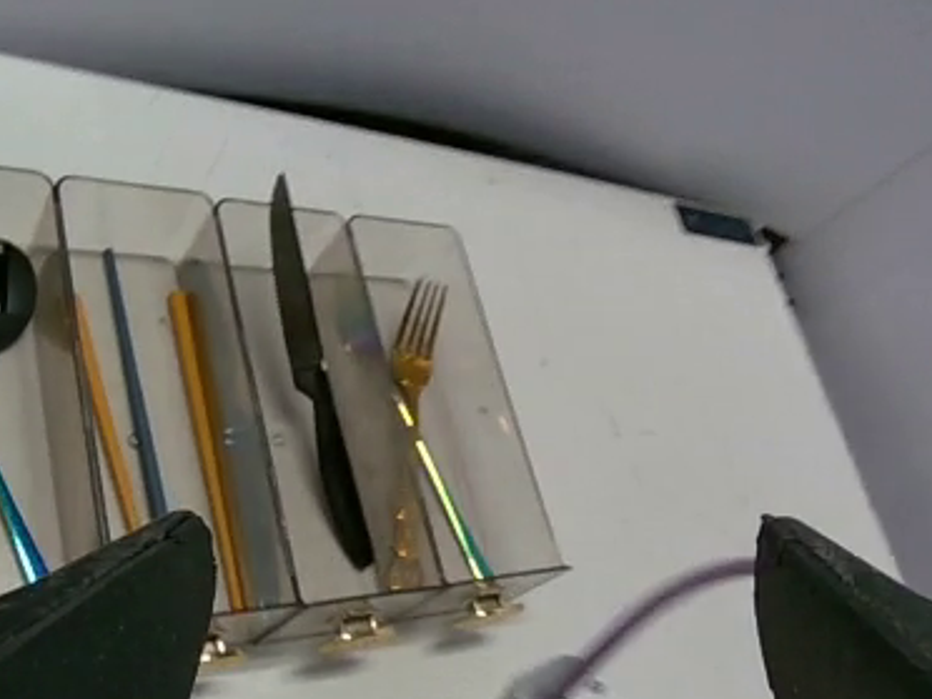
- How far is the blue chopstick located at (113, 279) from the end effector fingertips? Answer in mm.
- About 438 mm
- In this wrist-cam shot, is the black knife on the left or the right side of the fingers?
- Left
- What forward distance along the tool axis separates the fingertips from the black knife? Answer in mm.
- About 300 mm
